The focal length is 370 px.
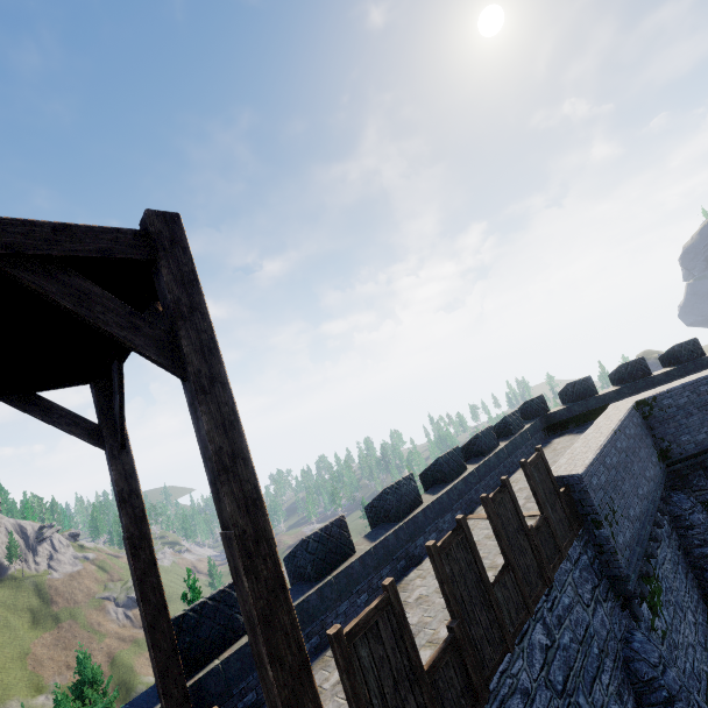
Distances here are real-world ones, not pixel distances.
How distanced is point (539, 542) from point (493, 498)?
1615 millimetres

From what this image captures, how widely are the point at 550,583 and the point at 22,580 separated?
107 metres

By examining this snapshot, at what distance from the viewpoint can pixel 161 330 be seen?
3261 mm

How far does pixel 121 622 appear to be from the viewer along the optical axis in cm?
7637

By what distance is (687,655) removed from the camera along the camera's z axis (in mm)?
11035

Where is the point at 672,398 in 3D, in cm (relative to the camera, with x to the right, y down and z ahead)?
(1284, 181, 1517)

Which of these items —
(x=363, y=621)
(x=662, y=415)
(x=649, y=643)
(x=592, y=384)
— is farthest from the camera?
(x=592, y=384)

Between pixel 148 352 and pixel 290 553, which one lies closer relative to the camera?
pixel 148 352

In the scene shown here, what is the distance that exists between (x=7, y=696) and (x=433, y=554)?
3544 inches

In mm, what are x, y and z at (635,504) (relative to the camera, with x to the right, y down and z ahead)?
(8299, 4456, 11163)

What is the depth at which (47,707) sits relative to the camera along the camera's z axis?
58467 millimetres

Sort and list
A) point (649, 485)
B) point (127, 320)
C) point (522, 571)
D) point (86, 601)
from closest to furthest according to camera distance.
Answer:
point (127, 320), point (522, 571), point (649, 485), point (86, 601)

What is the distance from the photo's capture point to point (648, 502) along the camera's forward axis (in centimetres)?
1194

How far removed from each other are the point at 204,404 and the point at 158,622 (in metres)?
4.59

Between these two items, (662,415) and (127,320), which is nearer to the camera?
(127,320)

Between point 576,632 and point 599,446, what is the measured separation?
5.15m

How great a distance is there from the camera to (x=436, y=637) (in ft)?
22.8

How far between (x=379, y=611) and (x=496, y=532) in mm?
3259

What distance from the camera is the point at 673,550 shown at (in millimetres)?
13381

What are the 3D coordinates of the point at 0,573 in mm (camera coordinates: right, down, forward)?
(-70691, 43843, 74749)

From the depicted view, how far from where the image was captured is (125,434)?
5947 millimetres

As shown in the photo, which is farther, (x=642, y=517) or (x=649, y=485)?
(x=649, y=485)

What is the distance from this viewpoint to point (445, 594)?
5.80m
